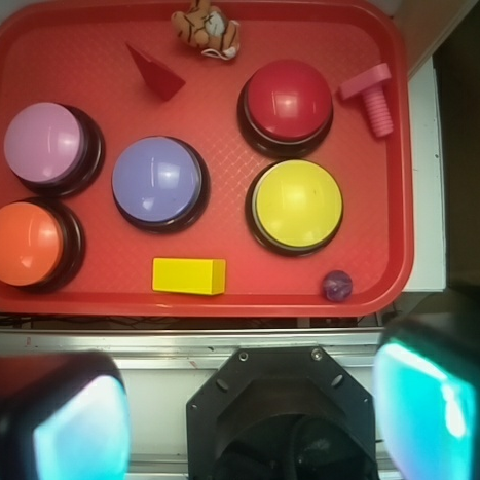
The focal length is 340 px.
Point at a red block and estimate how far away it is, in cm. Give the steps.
Location: (155, 74)
Edge pixels: (130, 55), (176, 93)
Size in the image = sqrt((176 - 130)^2 + (93 - 55)^2) = 60 px
Physical size: about 5.0 cm
Distance = focal length * physical size / size in the image = 340 * 5.0 / 60 = 28.3 cm
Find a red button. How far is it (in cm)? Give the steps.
Location: (286, 100)
Edge pixels: (247, 109), (330, 92)
Size in the image = sqrt((330 - 247)^2 + (109 - 92)^2) = 85 px
Physical size: about 7.2 cm
Distance = focal length * physical size / size in the image = 340 * 7.2 / 85 = 28.8 cm
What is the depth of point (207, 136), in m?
0.309
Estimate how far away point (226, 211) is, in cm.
30.5
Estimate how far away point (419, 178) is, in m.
0.315
